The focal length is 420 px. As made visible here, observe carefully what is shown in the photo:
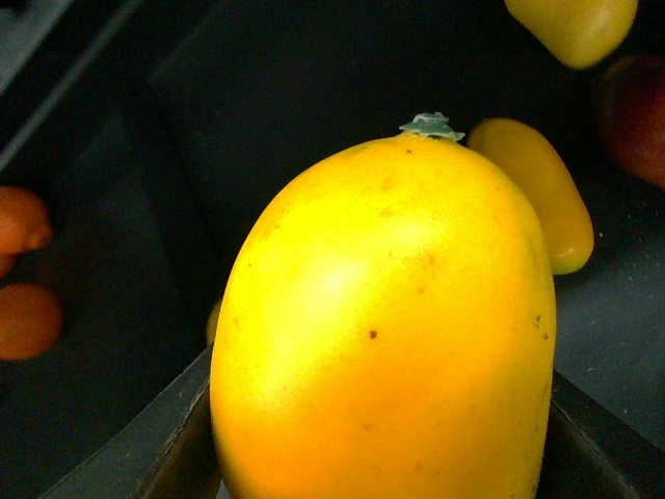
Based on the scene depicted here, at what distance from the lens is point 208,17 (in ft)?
1.65

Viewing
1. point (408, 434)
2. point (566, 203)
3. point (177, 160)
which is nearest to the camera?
point (408, 434)

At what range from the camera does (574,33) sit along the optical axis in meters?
0.28

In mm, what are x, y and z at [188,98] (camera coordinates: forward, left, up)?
(521, 183, 198)

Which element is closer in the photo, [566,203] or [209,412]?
[209,412]

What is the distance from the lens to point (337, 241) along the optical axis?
0.209ft

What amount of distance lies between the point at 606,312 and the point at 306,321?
28.3cm

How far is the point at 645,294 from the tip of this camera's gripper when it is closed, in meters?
0.26

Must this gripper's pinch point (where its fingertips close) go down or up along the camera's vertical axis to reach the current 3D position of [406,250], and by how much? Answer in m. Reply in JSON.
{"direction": "up", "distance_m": 0.023}

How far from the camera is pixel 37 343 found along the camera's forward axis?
516mm

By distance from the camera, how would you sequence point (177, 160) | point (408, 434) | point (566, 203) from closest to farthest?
1. point (408, 434)
2. point (566, 203)
3. point (177, 160)

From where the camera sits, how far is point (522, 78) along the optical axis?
1.069 ft

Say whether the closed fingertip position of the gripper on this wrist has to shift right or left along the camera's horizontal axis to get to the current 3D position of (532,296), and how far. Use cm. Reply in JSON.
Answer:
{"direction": "right", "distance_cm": 2.4}

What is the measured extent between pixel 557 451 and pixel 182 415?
65 millimetres

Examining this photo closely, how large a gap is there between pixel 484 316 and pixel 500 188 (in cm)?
2.3

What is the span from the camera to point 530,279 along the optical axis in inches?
2.60

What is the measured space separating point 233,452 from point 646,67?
30.9 cm

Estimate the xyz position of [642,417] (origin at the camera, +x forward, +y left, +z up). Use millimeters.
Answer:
(255, -193, -101)

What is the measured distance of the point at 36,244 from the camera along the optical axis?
1.881 ft

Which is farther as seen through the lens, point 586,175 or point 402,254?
point 586,175

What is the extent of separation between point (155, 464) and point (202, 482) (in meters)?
0.02

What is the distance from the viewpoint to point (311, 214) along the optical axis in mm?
68

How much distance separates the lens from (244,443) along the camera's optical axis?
0.214 ft

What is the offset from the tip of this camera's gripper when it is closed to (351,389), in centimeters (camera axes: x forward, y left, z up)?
(-4.1, 0.5, 0.3)

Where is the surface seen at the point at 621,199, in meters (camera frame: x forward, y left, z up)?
(0.279, -0.197, 0.038)

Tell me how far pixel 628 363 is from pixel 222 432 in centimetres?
28.7
